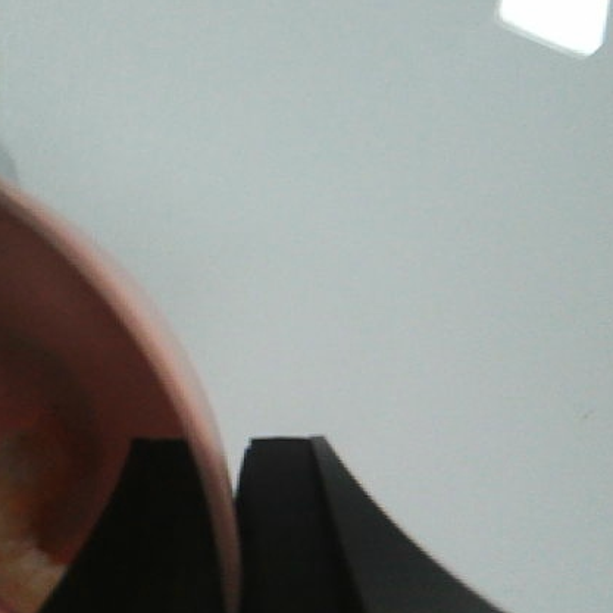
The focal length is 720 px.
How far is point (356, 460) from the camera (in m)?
0.347
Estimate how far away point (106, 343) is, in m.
0.150
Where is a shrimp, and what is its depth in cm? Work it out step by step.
Position in the image: (9, 494)
Opposite edges: (9, 608), (17, 433)
Span in pixels = sqrt((17 - 9)^2 + (608 - 433)^2) = 175 px
Actual span: about 3.6 cm
Depth = focal length * actual span / span in pixels = 720 * 3.6 / 175 = 14.8 cm
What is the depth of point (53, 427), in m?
0.159
